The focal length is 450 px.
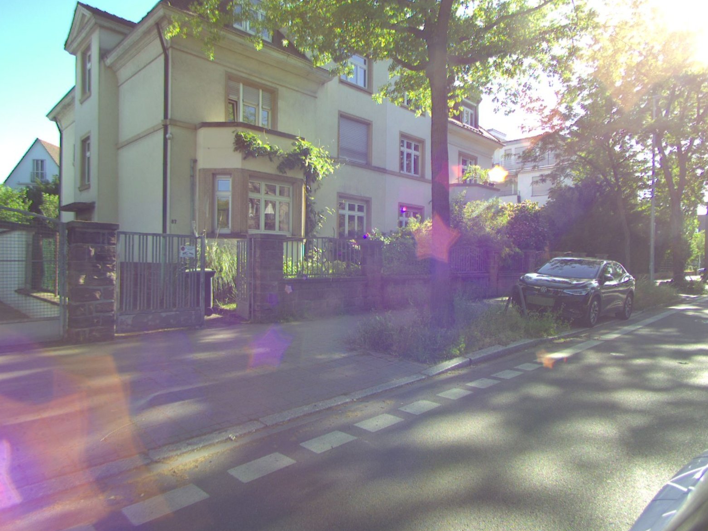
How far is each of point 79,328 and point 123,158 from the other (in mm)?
10490

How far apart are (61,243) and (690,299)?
72.9ft

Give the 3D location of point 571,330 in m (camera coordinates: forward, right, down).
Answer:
(10.06, 4.64, 1.35)

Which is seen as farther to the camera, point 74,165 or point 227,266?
point 74,165

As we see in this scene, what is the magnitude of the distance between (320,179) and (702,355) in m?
12.5

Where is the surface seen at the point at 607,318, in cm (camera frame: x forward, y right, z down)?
(1247, 668, 134)

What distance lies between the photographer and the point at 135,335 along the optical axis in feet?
23.8

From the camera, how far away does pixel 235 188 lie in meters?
13.0

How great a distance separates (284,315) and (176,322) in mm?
2340

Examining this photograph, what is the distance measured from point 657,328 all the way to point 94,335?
11772 mm

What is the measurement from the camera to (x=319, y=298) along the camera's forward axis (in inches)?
406

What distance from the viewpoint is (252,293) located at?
932 centimetres

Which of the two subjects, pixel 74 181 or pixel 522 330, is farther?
pixel 74 181

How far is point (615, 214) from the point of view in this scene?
27392mm

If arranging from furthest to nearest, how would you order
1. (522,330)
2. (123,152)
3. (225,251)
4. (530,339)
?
(123,152), (225,251), (522,330), (530,339)

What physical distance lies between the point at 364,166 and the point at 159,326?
1290 centimetres

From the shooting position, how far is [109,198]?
606 inches

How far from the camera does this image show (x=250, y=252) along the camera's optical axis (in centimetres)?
922

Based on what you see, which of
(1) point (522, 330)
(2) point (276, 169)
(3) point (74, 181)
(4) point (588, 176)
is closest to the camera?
(1) point (522, 330)

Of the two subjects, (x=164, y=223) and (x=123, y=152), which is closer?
(x=164, y=223)

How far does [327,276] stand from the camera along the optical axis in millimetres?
10426

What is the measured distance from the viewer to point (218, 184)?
16127mm

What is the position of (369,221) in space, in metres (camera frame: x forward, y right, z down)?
(19.33, 0.63, -1.84)
